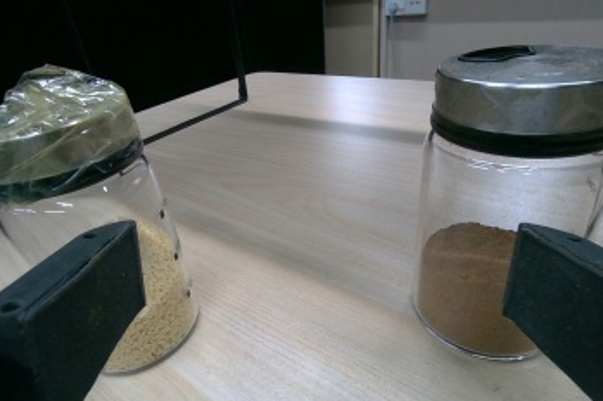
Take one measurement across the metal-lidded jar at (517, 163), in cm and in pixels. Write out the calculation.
Physical size: about 11.5 cm
Endpoints: (470, 352), (547, 46)
Size in pixels = sqrt((547 - 470)^2 + (352 - 46)^2) = 316 px
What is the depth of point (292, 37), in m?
1.354
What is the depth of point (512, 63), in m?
0.116
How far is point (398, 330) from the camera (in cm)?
16.6
